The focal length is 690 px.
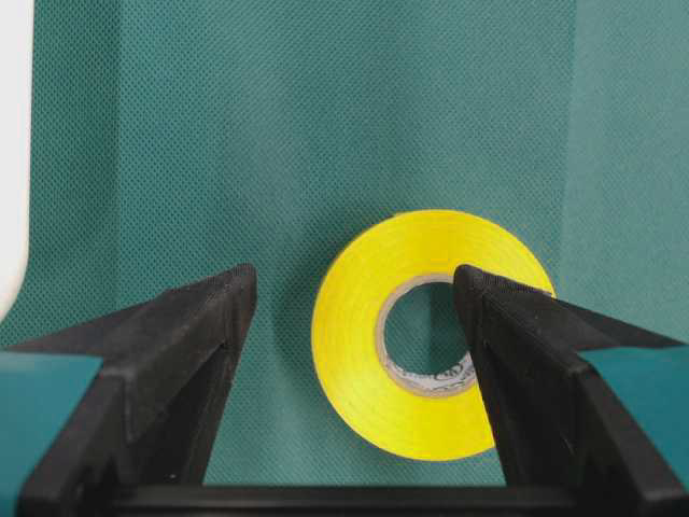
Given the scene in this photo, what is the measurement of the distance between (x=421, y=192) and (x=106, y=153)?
0.330 feet

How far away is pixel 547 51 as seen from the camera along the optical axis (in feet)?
0.73

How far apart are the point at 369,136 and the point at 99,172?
3.38 inches

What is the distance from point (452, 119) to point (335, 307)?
72 mm

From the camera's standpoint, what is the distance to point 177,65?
0.21 m

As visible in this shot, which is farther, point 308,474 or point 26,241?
point 308,474

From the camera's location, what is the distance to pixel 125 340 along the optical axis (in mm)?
96

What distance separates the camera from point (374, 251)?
0.20 m

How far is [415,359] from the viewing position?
0.22 m

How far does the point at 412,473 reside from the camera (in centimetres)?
22.6

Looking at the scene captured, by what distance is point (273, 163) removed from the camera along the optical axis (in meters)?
0.22

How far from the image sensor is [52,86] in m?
0.21

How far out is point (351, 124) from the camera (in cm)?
21.9

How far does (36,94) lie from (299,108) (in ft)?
0.27

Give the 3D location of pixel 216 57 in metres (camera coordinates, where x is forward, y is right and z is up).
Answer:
(0.215, -0.036, 0.062)

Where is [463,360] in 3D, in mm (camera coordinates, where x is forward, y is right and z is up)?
(225, 43, -35)

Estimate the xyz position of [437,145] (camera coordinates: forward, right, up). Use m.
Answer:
(0.221, 0.034, 0.035)

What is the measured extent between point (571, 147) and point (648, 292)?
0.06 metres

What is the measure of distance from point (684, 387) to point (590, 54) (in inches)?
6.61

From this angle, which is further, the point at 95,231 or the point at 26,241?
the point at 95,231
